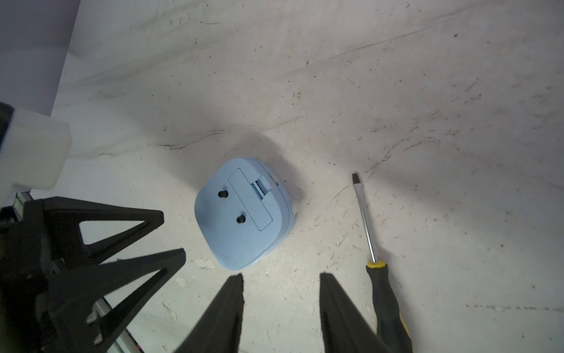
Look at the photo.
depth to the alarm at 240,226 = 188 mm.
width across the alarm at 240,226 = 96 mm.
